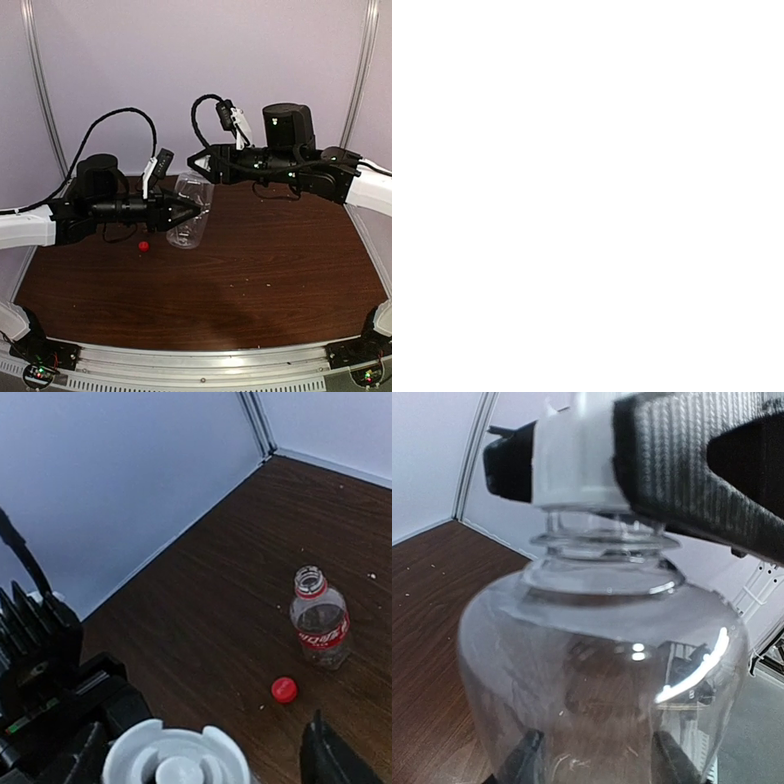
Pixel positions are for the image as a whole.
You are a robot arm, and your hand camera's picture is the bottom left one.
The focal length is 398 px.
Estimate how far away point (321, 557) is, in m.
0.585
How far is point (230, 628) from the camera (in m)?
0.558
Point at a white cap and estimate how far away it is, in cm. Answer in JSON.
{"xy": [179, 769], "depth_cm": 10.5}
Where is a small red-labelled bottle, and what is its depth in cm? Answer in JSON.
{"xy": [321, 621], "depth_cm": 38.6}
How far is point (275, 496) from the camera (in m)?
0.733
